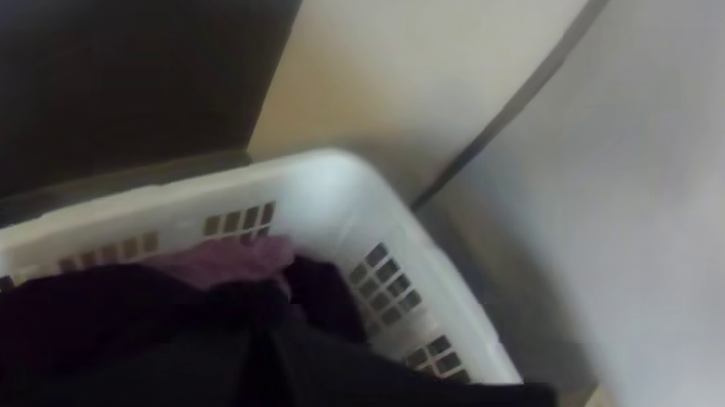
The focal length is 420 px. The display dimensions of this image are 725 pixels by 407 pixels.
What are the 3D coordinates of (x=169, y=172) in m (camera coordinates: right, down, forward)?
(-0.601, -0.102, 1.231)

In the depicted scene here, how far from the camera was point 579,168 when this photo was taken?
1.860 feet

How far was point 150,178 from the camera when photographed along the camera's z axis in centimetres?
118.8

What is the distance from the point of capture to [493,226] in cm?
70.7

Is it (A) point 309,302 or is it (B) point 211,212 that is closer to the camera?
(B) point 211,212

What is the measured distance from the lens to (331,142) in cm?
101.5

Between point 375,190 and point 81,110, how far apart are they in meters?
0.84

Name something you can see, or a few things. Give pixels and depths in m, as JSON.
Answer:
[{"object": "slotted white basket", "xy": [106, 220], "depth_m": 0.307}]

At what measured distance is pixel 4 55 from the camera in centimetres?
59.6

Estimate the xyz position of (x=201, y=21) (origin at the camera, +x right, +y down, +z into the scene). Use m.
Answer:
(-0.352, -0.429, 0.864)

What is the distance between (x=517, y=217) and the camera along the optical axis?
667mm

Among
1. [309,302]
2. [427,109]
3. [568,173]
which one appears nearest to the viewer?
[309,302]

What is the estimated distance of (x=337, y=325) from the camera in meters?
0.47

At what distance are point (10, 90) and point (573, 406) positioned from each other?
1.16 m

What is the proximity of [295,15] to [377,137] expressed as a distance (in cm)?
40.6

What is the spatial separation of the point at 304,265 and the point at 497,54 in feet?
1.47

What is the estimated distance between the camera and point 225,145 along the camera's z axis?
132.5 cm

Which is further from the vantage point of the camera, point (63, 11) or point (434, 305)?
point (63, 11)
